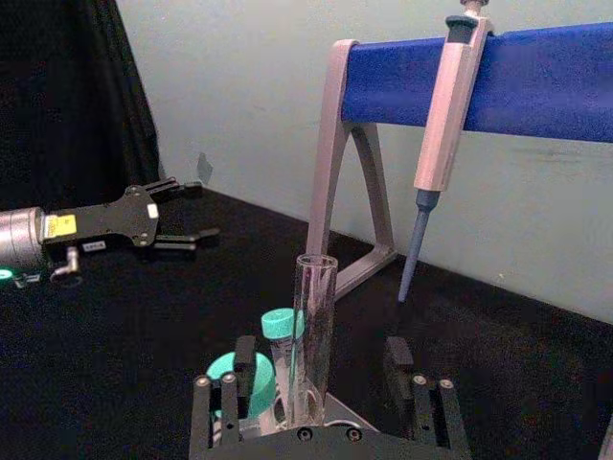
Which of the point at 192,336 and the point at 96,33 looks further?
the point at 96,33

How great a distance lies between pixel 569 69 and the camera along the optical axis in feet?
0.765

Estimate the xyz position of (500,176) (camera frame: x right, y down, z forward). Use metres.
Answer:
(0.208, -0.057, 0.398)

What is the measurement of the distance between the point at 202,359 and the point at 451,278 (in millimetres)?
303

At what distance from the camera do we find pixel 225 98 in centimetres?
69.1

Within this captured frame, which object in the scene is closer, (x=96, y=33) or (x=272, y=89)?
(x=272, y=89)

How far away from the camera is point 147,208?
0.369 m

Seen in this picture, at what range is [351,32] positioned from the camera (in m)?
0.461

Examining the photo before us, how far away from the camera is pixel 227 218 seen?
2.269 feet

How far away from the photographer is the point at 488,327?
37.9 centimetres

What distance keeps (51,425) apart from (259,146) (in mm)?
500

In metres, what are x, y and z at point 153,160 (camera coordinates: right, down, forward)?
(-0.390, -0.181, 0.974)

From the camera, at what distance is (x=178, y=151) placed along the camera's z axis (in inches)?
35.46

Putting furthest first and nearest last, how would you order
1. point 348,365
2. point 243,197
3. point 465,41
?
point 243,197, point 348,365, point 465,41

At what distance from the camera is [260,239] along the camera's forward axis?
0.601 meters

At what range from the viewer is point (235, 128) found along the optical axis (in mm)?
708

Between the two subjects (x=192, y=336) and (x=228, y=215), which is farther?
(x=228, y=215)

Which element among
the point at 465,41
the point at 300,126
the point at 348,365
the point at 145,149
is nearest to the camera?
the point at 465,41

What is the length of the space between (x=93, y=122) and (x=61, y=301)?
58.2 centimetres

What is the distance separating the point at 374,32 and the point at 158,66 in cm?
55.8

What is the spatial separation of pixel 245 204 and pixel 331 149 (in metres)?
0.409

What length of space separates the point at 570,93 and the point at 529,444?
24.2 cm

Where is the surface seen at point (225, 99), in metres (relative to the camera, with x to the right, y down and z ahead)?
(-0.144, -0.241, 0.692)
